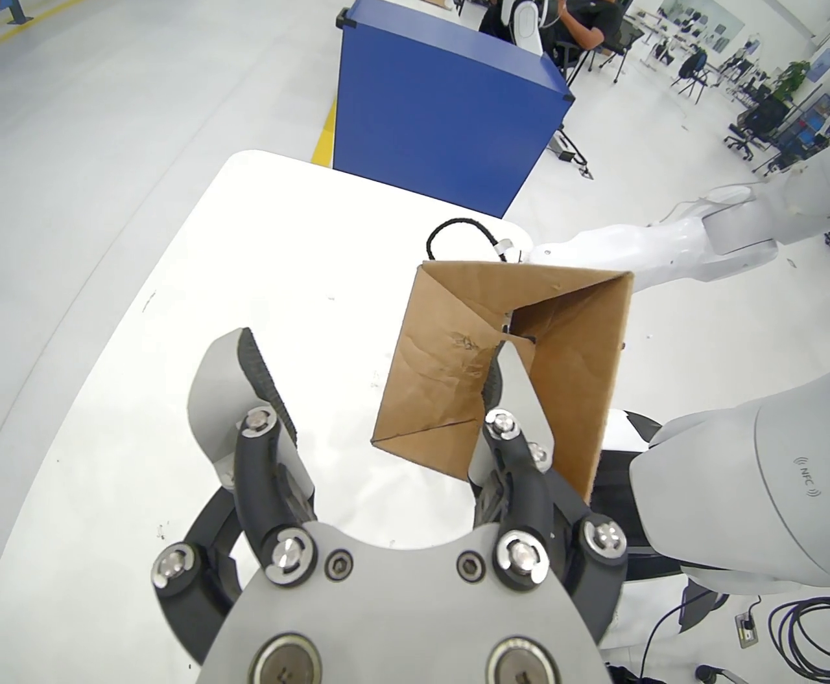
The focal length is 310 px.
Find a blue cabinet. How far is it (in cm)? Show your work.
Pixel: (441, 111)
Edges: (339, 78), (547, 142)
Apparent span = √((547 - 339)² + (142 - 78)²) = 218 px
Real span ≈ 61.3 cm
Distance from the camera = focal length × real span / apparent span = 310 × 61.3 / 218 = 87.2 cm
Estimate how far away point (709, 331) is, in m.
1.87
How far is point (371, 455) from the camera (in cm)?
36.1
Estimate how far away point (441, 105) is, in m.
0.83
